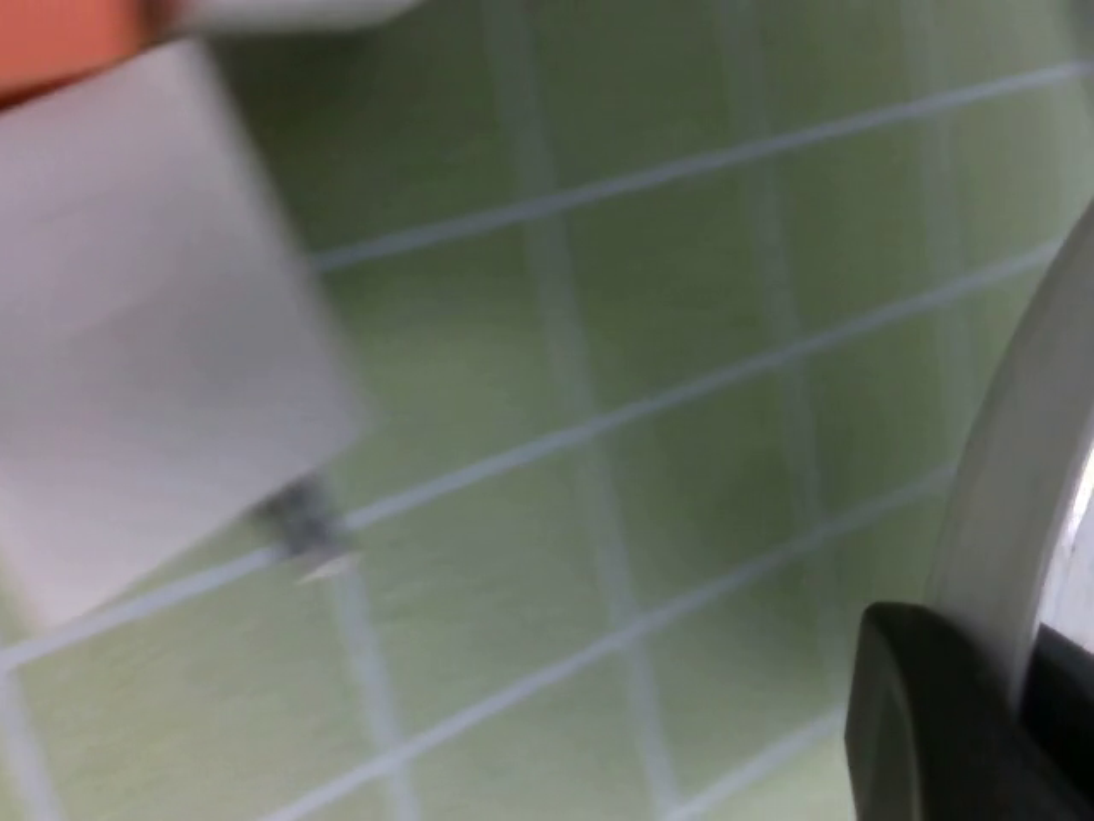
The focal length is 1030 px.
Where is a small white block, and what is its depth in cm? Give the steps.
Pixel: (156, 327)
Edge pixels: (58, 93), (198, 539)
Apparent size = sqrt((198 - 58)^2 + (539 - 93)^2) = 467 px
Real size ≈ 5.4 cm
Depth = focal length * real size / apparent size = 1030 * 5.4 / 467 = 11.9 cm
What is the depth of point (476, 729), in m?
0.183
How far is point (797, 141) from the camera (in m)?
0.212
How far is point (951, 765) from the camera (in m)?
0.080
